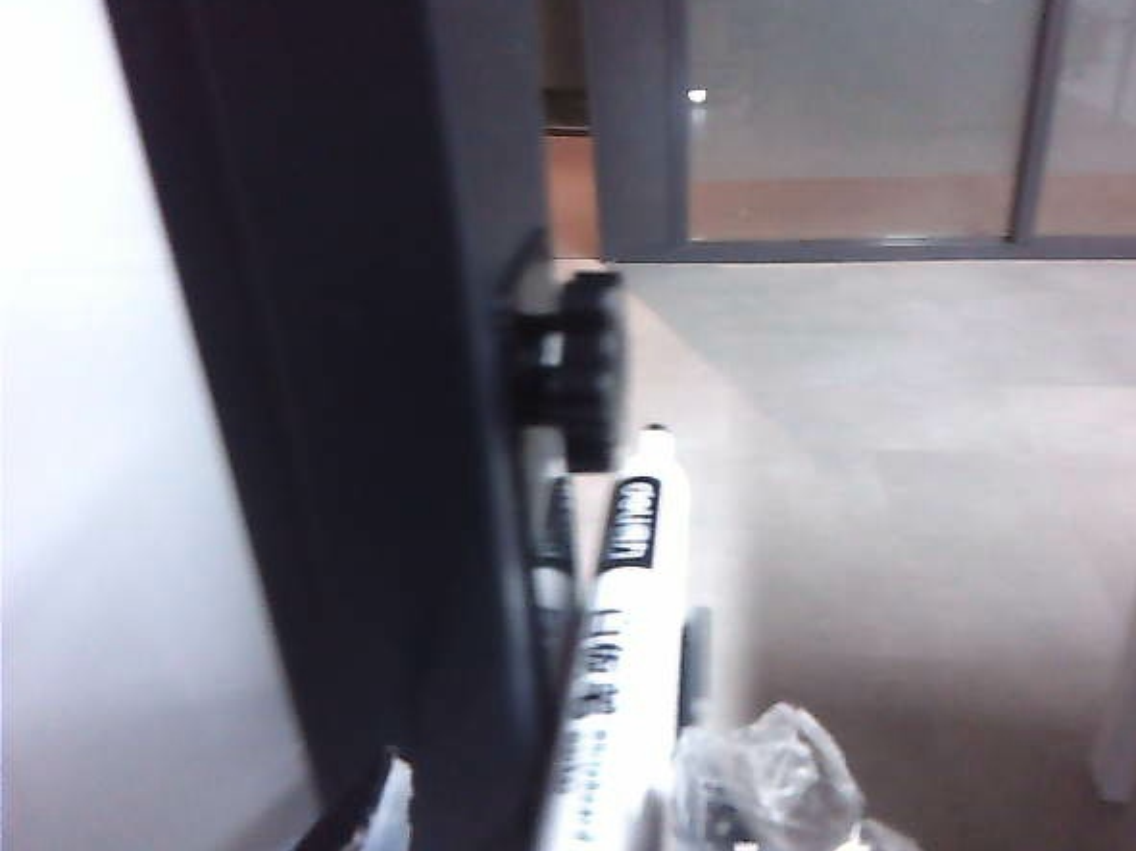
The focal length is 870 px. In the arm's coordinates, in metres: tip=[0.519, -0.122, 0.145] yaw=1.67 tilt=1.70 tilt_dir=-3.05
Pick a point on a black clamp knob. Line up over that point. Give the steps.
Black clamp knob: pixel (566, 367)
Spot straight below the gripper: (544, 759)
Gap right in the picture ≈ 0.004 m
Gap up in the picture ≈ 0.009 m
Picture right, in the arm's axes = (cos(yaw), sin(yaw)) = (cos(1.67), sin(1.67)) = (-0.099, 0.995)
Picture up, in the arm's axes = (-sin(yaw), cos(yaw)) = (-0.995, -0.099)
Move = gap right · picture right + gap up · picture up = 0.004 · (-0.099, 0.995) + 0.009 · (-0.995, -0.099) = (-0.009, 0.003) m
Goal = tip + move = (0.519, -0.122) + (-0.009, 0.003) = (0.510, -0.119) m
Length of the move = √((-0.009)² + 0.003²) = 0.009 m
Lined up to begin with (within 0.02 m)? 0.009 < 0.02, so yes
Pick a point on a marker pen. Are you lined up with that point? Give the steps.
Marker pen: pixel (619, 636)
Spot straight below the gripper: (544, 759)
Gap right in the picture ≈ 0.007 m
Gap up in the picture ≈ 0.021 m
Picture right, in the arm's axes = (cos(yaw), sin(yaw)) = (cos(1.67), sin(1.67)) = (-0.099, 0.995)
Picture up, in the arm's axes = (-sin(yaw), cos(yaw)) = (-0.995, -0.099)
Move = gap right · picture right + gap up · picture up = 0.007 · (-0.099, 0.995) + 0.021 · (-0.995, -0.099) = (-0.022, 0.005) m
Goal = tip + move = (0.519, -0.122) + (-0.022, 0.005) = (0.497, -0.117) m
Length of the move = √((-0.022)² + 0.005²) = 0.023 m
Lined up (within 0.02 m)? 0.023 ≥ 0.02, so no
